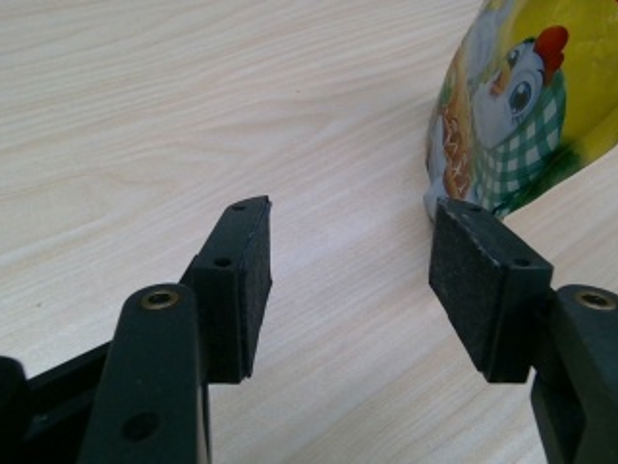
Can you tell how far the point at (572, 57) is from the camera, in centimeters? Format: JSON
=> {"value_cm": 10.9}
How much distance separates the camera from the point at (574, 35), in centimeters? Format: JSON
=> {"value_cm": 10.9}
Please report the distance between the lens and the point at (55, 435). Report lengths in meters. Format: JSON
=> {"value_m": 0.062}
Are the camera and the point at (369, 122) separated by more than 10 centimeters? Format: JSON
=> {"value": true}
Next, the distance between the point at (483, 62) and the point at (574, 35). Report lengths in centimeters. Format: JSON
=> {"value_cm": 4.8}
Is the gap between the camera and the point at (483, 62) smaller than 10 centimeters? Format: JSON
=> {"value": false}
